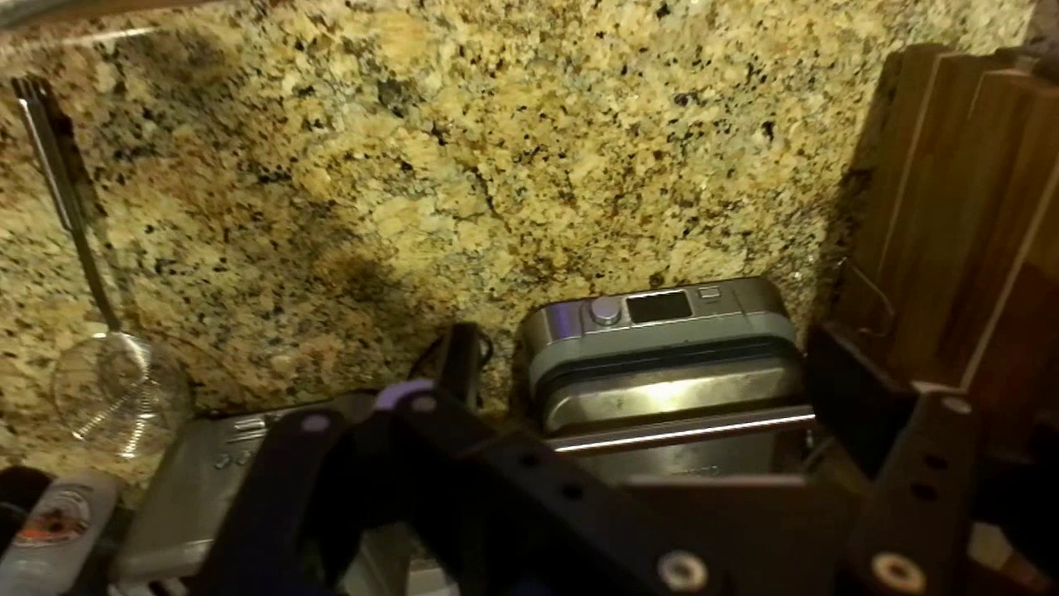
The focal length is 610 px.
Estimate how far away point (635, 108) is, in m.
0.58
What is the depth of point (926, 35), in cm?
56.6
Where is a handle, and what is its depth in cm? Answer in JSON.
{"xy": [42, 112], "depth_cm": 51.9}
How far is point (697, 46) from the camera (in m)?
0.55
